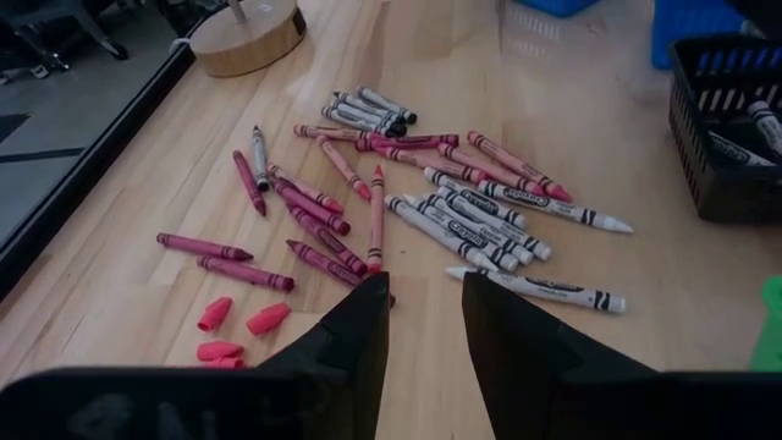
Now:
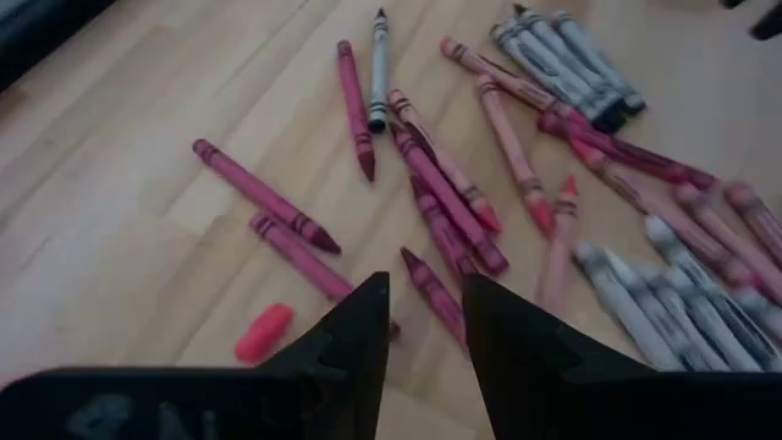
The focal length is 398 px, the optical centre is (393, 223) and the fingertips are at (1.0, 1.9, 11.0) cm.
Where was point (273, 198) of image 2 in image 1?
[207, 245]
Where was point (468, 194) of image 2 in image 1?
[319, 199]
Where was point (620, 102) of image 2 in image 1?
[398, 118]
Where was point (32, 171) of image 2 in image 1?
[61, 293]
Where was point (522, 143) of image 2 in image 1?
[347, 161]
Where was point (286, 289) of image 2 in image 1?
[226, 289]
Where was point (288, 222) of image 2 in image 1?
[219, 254]
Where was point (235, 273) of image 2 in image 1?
[194, 293]
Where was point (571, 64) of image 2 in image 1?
[368, 110]
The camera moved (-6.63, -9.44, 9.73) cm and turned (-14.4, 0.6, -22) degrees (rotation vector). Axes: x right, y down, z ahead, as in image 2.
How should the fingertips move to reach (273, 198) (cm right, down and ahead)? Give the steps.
In image 1: (207, 245)
Lens distortion: small
Corrected for the turn = (207, 245) rotated by (14.4, -0.6, 22) degrees = (219, 70)
Shift in y = 70 − 198 = -128 px
Pixels from centre = 70 − 223 = -153 px
Depth = (focal length × move down − pixels from centre × move ahead) / shift = (398 × (-9.44) − (-153) × 9.73) / (-128) = (-3757.12 − (-1488.69)) / (-128) = -2268.43 / (-128) = 17.7 cm
Right of the camera = (x − centre x) × depth / focal length = (273 − 393) × 17.7 / 398 = -5.3 cm
Down from the camera = (y − centre y) × depth / focal length = (198 − 223) × 17.7 / 398 = -1.1 cm
From the fingertips = (right, down, depth) − fingertips = (-5.3, -1.1, 17.7) − (1.0, 1.9, 11.0) = (-6.3, -3.0, 6.7) cm
Between the fingers? no
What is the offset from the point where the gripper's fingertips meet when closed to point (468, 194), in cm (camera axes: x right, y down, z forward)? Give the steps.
In image 1: (319, 199)
Lens distortion: small
Corrected for the turn = (319, 199) rotated by (14.4, -0.6, 22) degrees = (345, 68)
Shift in y = 68 − 194 = -126 px
Pixels from centre = 68 − 223 = -155 px
Depth = (focal length × move down − pixels from centre × move ahead) / shift = (398 × (-9.44) − (-155) × 9.73) / (-126) = (-3757.12 − (-1508.15)) / (-126) = -2248.97 / (-126) = 17.8 cm
Right of the camera = (x − centre x) × depth / focal length = (468 − 393) × 17.8 / 398 = 3.4 cm
Down from the camera = (y − centre y) × depth / focal length = (194 − 223) × 17.8 / 398 = -1.3 cm
From the fingertips = (right, down, depth) − fingertips = (3.4, -1.3, 17.8) − (1.0, 1.9, 11.0) = (2.4, -3.2, 6.8) cm
Between the fingers? no
